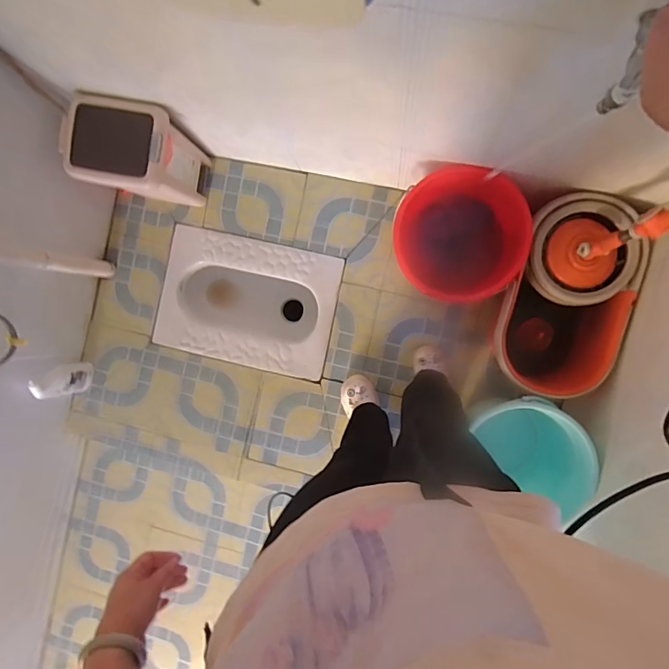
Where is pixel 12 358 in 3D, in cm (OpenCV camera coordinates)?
(-87.6, 6.5, 118.5)

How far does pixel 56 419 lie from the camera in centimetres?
148.0

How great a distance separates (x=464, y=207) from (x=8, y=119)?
3.696ft

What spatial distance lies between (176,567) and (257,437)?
93.2cm

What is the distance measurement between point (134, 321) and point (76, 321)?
0.173 m

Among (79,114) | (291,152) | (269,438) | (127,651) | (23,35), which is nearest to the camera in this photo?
(127,651)

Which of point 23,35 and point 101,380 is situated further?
point 101,380

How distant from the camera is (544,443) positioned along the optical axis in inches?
43.08

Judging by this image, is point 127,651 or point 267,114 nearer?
point 127,651

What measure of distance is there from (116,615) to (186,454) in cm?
112.4

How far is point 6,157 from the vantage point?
1049mm

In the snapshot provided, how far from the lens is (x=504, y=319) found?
110.7cm

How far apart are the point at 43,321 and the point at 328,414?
2.957 feet

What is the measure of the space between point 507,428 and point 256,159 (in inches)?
42.91

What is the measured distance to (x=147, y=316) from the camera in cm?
152.6

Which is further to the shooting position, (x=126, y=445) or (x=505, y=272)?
(x=126, y=445)

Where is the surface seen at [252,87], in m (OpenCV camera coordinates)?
(-0.213, -0.641, 1.130)

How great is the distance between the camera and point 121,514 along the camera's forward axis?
5.482 feet

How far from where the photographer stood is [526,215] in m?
1.048

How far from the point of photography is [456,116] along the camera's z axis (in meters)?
0.862

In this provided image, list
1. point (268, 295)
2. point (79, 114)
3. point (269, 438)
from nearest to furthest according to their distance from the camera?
point (79, 114) < point (269, 438) < point (268, 295)

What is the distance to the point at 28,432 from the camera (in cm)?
137.4

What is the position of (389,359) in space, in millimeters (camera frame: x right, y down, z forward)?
(178, 81, 1417)
